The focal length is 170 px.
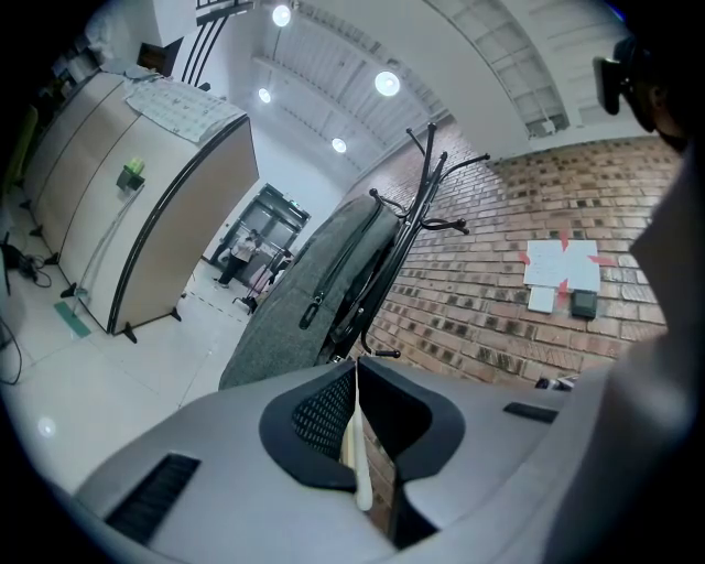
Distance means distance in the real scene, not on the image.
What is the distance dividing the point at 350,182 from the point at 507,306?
5.85m

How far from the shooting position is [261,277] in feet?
10.44

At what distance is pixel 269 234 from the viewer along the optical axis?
14.380 ft

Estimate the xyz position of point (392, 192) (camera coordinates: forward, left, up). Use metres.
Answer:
(2.064, -0.520, 1.191)

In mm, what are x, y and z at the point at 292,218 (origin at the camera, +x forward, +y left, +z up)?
(4573, 1819, 1819)

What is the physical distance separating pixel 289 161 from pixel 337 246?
561.3 cm

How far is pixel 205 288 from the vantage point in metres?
2.57

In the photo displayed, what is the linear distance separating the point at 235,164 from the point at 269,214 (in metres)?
3.75

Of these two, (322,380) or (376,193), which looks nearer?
(322,380)

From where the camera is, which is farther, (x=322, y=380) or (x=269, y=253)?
(x=269, y=253)

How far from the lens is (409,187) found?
1.75 metres

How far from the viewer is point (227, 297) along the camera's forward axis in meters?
2.88

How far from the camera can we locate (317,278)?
7.62 inches

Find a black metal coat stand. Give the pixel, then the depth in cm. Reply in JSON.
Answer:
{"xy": [424, 198], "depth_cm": 39.7}

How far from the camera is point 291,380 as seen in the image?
75 mm

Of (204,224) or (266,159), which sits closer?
(204,224)

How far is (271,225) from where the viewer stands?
4.37 metres
